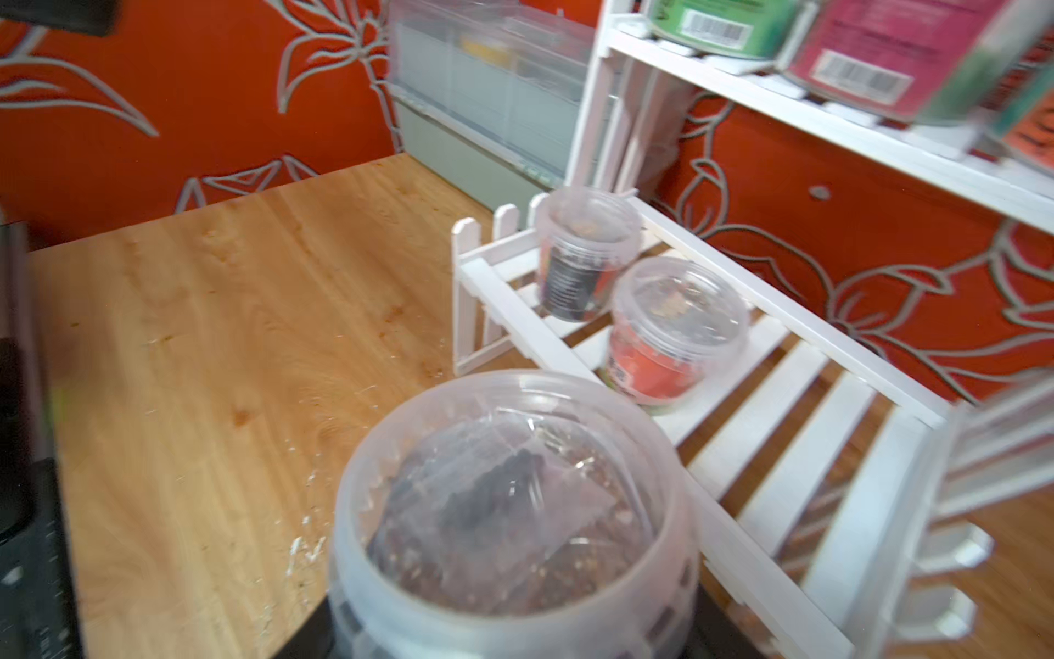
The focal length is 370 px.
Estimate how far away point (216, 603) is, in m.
0.246
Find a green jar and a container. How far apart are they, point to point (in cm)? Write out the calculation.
Green jar: pixel (741, 28), depth ≈ 19.0 cm
Container: pixel (587, 223), depth ≈ 24.4 cm
Gap in the image plane ≈ 10.6 cm
Depth gap = 24.4 - 19.0 = 5.4 cm
Straight-line distance = sqrt(gap in the image plane^2 + depth gap^2) = sqrt(10.6^2 + 5.4^2) = 11.9 cm
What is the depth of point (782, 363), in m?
0.266
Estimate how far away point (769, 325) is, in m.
0.290
